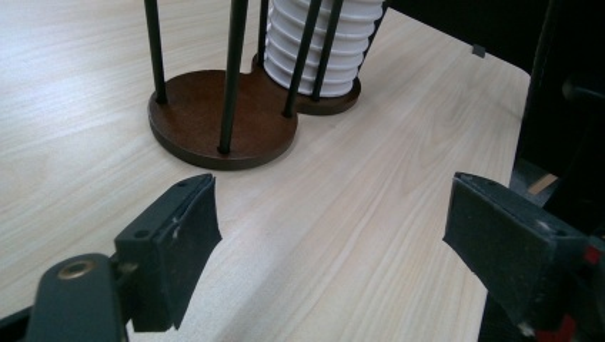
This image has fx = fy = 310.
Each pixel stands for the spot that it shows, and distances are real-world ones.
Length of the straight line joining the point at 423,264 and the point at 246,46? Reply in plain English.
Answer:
10.7 inches or so.
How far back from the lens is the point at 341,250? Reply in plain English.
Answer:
It's 7.2 inches away.
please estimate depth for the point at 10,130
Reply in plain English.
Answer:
Maybe 7.3 inches.
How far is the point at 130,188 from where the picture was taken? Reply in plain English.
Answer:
About 7.0 inches from the camera.
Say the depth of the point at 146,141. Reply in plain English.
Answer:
Looks like 8.1 inches.
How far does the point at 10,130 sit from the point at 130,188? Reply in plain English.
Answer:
I get 3.4 inches.
